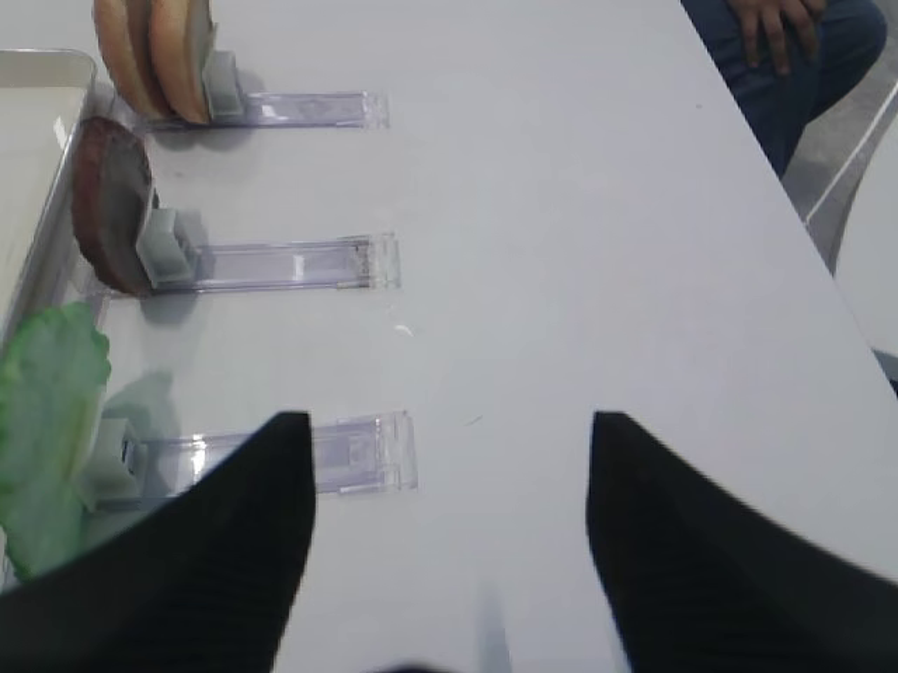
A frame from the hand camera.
**What is the fingertip distance to the lettuce leaf at (49,421), in centimeters?**
The Euclidean distance from the gripper fingertips to the lettuce leaf at (49,421) is 21.0 cm.

